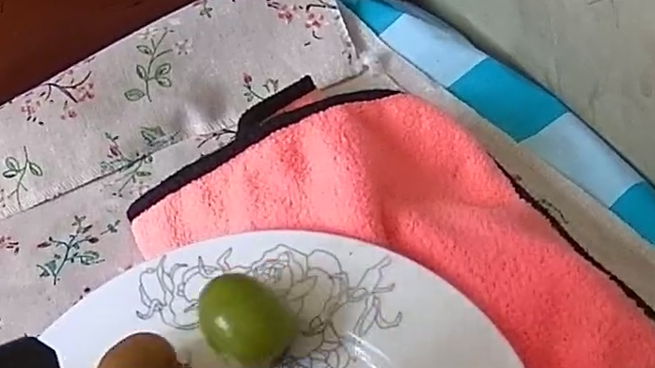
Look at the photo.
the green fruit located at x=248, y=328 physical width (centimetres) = 3.3
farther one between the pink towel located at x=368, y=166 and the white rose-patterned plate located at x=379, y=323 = pink towel
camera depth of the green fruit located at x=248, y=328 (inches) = 8.6
